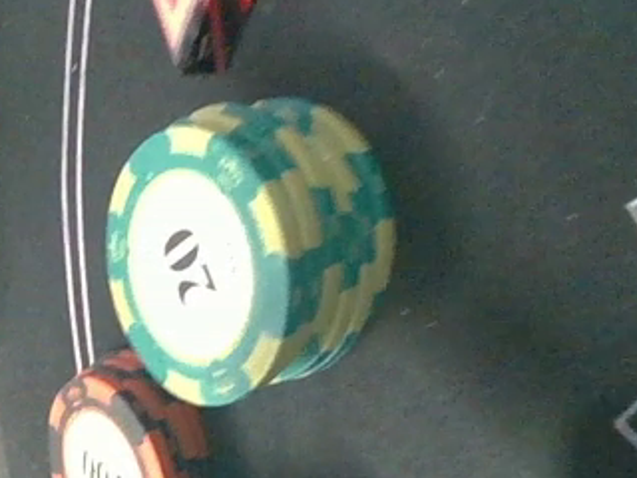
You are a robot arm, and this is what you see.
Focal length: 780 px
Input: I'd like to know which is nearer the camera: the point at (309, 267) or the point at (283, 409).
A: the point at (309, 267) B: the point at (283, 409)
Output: A: the point at (309, 267)
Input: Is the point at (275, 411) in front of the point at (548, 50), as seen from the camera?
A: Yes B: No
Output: B: No
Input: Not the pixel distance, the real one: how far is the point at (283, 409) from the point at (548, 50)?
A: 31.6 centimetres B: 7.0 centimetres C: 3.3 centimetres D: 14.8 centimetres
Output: B: 7.0 centimetres
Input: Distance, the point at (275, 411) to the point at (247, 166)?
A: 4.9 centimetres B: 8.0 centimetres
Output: A: 4.9 centimetres
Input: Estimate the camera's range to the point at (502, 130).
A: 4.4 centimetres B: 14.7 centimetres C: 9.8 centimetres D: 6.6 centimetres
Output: C: 9.8 centimetres
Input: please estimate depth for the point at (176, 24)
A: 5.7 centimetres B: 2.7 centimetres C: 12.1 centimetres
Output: C: 12.1 centimetres
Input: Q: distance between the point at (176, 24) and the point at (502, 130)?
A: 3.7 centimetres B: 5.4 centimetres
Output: B: 5.4 centimetres
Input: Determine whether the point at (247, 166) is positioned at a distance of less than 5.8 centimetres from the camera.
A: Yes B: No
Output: B: No
